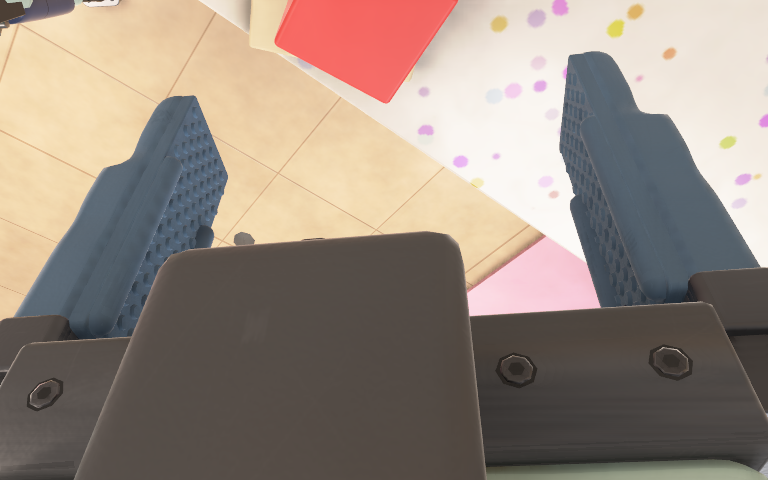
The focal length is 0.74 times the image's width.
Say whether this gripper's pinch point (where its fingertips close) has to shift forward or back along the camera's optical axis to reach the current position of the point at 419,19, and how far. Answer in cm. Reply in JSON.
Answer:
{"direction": "forward", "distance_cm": 4.0}

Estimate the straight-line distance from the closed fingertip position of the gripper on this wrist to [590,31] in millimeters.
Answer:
152

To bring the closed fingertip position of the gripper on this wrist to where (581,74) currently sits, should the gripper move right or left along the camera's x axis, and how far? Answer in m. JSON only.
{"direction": "right", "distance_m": 0.046}

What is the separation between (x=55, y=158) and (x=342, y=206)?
700 mm

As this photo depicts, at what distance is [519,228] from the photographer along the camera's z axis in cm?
150.4

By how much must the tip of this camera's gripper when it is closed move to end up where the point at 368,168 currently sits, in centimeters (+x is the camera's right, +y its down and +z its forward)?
(-3.7, -14.0, 122.3)

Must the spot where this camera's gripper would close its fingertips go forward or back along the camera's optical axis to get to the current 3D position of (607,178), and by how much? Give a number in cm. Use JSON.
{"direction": "back", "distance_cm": 4.7}

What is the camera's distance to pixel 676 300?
89mm

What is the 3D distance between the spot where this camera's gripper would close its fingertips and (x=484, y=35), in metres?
0.13

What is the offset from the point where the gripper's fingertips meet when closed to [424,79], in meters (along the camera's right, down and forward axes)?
(0.020, -0.045, 0.122)

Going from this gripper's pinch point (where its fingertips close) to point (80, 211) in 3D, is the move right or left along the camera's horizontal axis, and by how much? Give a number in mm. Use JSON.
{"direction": "left", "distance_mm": 63}

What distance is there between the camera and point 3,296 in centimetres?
175.8

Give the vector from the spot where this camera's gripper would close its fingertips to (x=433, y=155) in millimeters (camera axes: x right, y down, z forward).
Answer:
(27, -13, 153)

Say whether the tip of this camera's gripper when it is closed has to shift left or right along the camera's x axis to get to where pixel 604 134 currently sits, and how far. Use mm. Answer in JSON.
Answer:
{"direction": "right", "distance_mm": 45}

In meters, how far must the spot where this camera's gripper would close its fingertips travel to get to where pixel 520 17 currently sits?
0.13

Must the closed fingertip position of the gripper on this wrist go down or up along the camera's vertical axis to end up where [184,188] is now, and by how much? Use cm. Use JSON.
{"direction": "down", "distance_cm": 2.0}

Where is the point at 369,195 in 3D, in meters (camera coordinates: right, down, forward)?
(-0.036, -0.112, 1.438)

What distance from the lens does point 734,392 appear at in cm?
6.3

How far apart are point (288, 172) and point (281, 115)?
6.32 inches

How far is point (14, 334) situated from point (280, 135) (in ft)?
4.14
